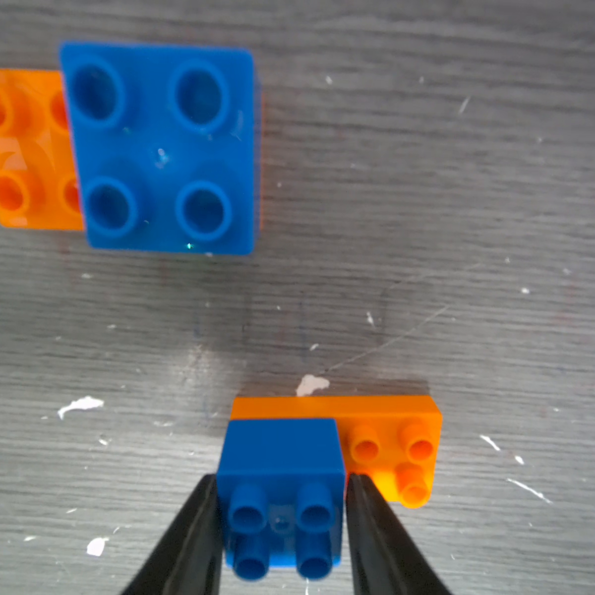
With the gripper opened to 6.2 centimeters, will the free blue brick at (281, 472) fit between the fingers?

Yes

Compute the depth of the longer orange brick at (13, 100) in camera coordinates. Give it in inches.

That's 2.7 inches.

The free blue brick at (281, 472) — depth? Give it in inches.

3.2 inches from the camera.

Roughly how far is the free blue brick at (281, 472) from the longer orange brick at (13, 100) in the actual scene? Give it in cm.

Estimated: 9.6 centimeters.

